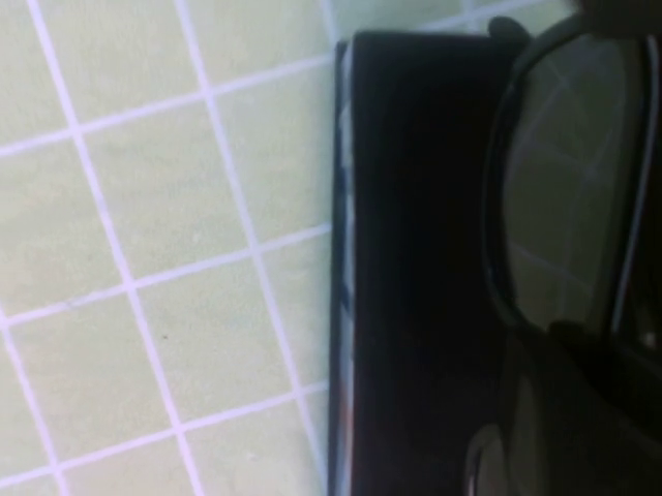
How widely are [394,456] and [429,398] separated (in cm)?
2.0

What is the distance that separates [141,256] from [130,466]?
0.068 m

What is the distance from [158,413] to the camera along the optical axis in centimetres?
20.1

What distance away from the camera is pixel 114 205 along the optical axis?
7.49 inches

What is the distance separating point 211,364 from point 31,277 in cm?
6.0

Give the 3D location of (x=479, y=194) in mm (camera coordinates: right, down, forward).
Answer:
(43, -19, 180)

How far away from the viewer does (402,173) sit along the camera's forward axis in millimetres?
176

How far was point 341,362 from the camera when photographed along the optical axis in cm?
19.3

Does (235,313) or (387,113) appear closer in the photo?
(387,113)

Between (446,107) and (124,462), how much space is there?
148 mm

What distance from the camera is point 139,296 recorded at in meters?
0.195

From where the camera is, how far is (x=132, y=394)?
199 millimetres

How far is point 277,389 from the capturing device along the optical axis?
0.662ft

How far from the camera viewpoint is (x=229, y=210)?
7.59 inches

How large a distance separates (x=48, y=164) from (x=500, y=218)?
0.440 ft

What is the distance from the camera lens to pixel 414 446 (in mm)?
187

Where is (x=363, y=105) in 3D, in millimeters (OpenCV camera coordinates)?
(10, -43, 172)

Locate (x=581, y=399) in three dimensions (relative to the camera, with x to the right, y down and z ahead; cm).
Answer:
(3.5, 1.9, 8.8)

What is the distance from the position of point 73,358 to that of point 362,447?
0.093 metres

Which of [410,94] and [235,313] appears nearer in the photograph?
[410,94]
